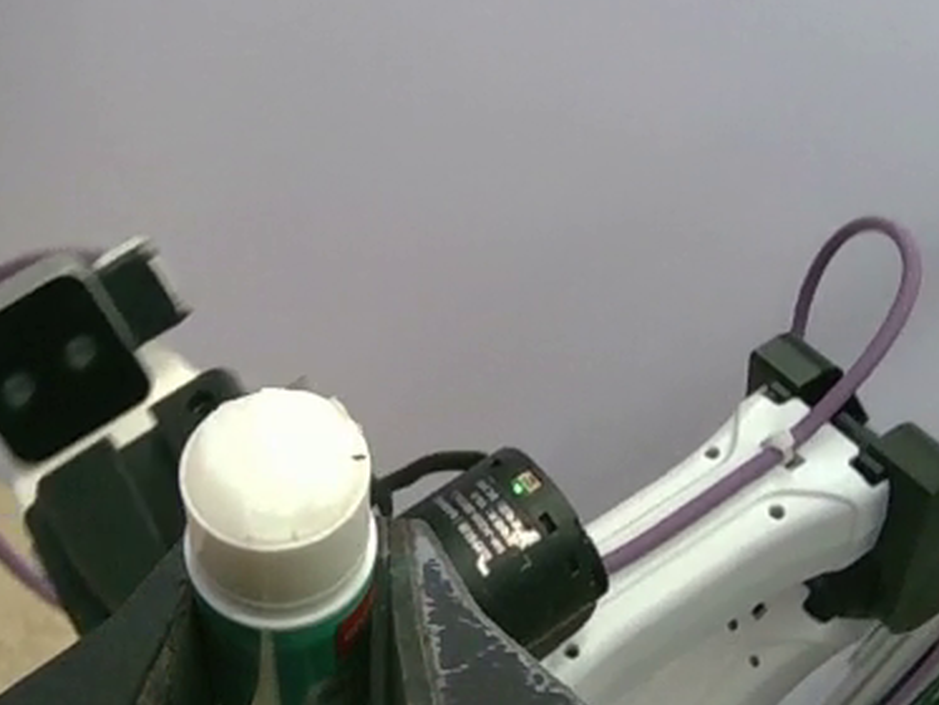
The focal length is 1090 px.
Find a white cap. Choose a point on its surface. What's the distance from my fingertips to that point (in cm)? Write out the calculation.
Where the fingertips would meet: at (315, 540), depth ≈ 14.8 cm
White cap: at (273, 459), depth ≈ 10.2 cm
Ahead = object depth - fingertip depth = 10.2 - 14.8 = -4.6 cm
Right of the fingertips ≈ -0.2 cm
Down from the fingertips ≈ -1.5 cm
Straight-line distance = √(ahead² + right² + down²) = √((-4.6)² + (-0.2)² + (-1.5)²) = 4.8 cm
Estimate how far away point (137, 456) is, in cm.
25.2
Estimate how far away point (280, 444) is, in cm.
10.2
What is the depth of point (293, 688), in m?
0.113
